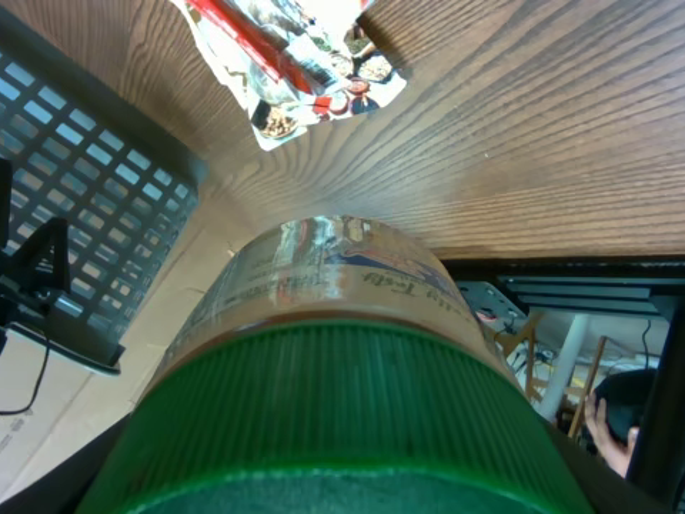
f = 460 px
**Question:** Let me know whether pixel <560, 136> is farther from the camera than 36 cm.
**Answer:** Nope

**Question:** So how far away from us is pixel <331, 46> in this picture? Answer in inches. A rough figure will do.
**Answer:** 10

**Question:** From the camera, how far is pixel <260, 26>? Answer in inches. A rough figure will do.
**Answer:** 10

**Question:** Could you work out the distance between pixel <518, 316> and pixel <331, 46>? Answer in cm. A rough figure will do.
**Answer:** 34

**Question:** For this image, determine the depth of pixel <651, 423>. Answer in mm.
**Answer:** 318

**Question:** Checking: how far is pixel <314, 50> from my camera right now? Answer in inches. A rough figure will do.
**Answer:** 10

